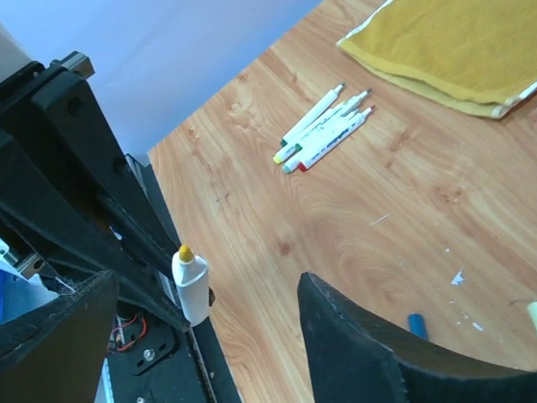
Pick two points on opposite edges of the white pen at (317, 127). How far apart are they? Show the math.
Actual size ≈ 14.1 cm
Edge pixels: (274, 160), (370, 88)
Apparent size = sqrt((370 - 274)^2 + (160 - 88)^2) = 120 px
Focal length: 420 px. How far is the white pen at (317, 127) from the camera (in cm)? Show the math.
Distance = focal length * actual size / apparent size = 420 * 14.1 / 120 = 49.4 cm
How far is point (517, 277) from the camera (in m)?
0.32
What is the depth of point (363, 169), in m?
0.45
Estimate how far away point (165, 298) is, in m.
0.20
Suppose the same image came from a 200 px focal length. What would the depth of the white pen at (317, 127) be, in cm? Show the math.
Distance = focal length * actual size / apparent size = 200 * 14.1 / 120 = 23.5 cm
